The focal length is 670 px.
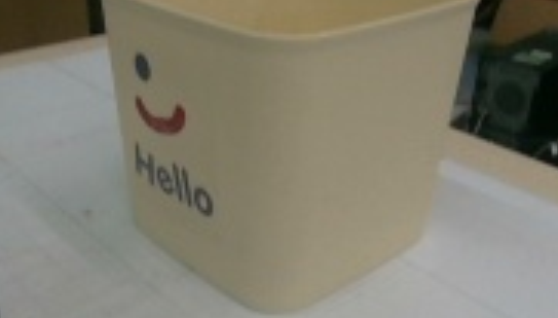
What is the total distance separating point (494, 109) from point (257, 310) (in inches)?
62.62

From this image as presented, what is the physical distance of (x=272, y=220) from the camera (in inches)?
12.20

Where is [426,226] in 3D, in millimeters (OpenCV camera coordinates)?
(91, 43, 419)

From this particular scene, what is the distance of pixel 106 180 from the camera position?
1.500ft

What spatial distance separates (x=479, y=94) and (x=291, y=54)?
1.65m

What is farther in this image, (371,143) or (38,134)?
(38,134)

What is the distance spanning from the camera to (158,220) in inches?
14.85

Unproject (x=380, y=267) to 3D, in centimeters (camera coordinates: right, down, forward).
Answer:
(5.7, 6.1, 37.9)

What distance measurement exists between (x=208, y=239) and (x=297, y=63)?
0.11 metres

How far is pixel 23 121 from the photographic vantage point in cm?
54.5

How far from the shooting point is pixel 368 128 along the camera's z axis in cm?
31.8

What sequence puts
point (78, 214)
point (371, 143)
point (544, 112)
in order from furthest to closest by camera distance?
point (544, 112) → point (78, 214) → point (371, 143)

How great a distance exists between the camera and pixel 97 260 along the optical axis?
1.217ft

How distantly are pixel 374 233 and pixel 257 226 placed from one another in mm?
77

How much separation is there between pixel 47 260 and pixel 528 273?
0.27 m

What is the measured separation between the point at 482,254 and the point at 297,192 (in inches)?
5.87

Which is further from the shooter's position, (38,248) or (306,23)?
(306,23)

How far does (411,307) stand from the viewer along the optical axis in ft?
1.14

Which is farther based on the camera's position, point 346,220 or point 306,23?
point 306,23

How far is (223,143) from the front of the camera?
0.31 m

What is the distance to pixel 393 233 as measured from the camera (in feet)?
1.23

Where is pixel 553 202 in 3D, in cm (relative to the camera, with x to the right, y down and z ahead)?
(18.4, 3.0, 45.9)

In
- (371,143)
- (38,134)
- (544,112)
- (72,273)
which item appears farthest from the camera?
(544,112)
